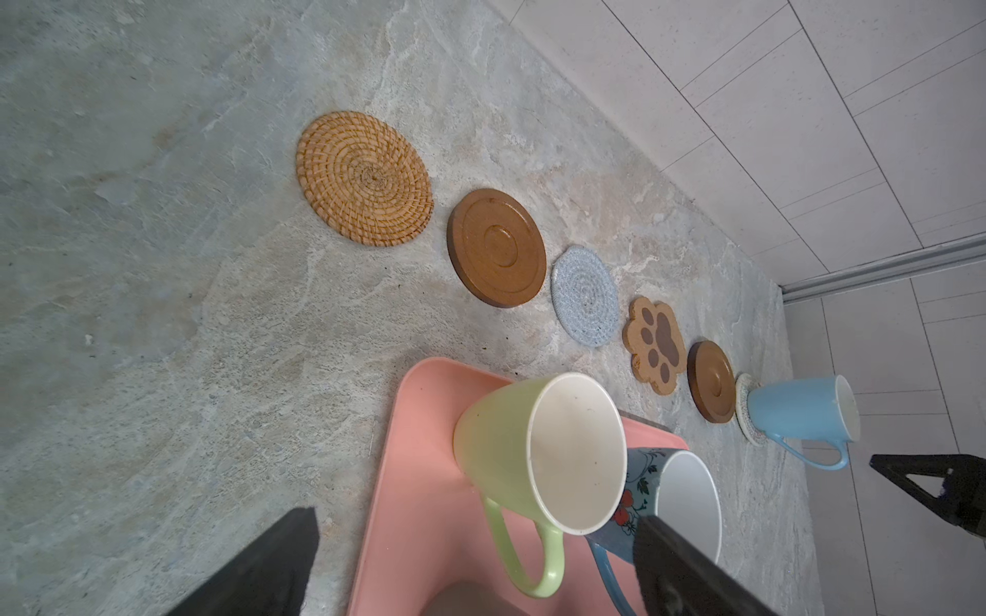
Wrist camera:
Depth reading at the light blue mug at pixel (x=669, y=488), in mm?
253 millimetres
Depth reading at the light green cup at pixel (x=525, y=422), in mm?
188 millimetres
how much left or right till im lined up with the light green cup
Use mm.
right: 28 millimetres
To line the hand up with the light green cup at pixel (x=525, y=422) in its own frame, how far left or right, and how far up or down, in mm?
right: 28 millimetres and down: 40 millimetres
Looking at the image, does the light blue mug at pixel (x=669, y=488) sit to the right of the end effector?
yes
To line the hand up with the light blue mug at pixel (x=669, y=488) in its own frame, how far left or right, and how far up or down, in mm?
right: 143 millimetres and down: 126 millimetres
